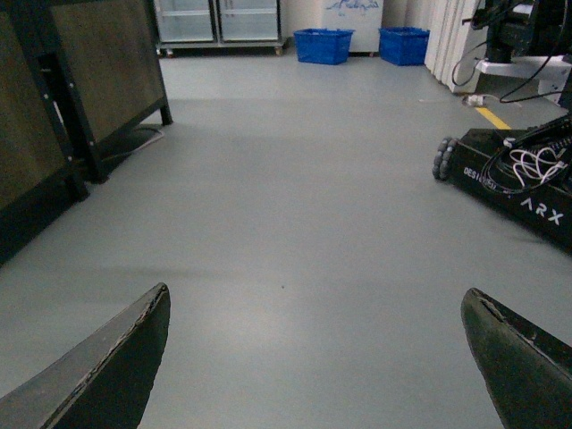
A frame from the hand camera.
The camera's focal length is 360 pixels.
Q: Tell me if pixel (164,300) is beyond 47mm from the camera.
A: yep
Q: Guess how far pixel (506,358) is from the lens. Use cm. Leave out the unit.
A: 8.1
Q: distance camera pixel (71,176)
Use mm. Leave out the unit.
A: 1158
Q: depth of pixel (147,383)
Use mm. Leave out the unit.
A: 85
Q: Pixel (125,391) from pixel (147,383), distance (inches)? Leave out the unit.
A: 0.4
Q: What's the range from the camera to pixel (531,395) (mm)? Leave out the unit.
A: 75
